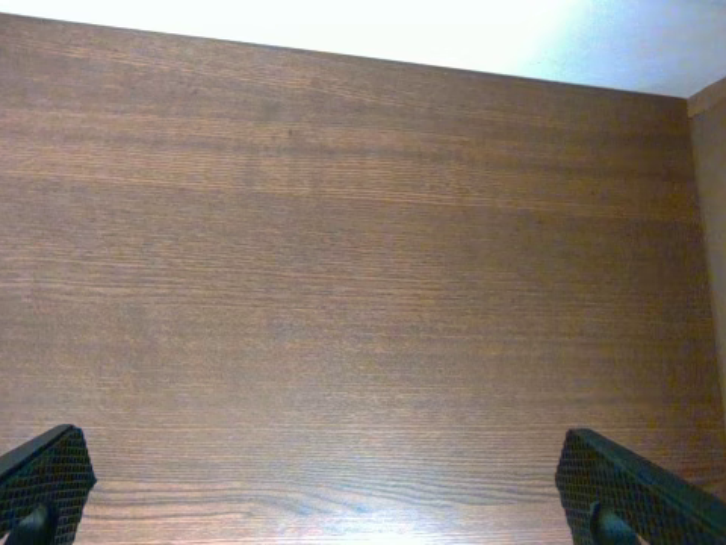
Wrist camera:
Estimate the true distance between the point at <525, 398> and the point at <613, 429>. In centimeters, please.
~9.6 centimetres
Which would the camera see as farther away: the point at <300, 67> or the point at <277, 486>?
The point at <300, 67>
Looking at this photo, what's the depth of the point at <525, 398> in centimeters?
~47.3 centimetres
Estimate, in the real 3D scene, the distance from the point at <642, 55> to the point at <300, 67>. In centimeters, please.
~34.0 centimetres
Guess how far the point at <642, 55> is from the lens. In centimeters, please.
~50.9 centimetres
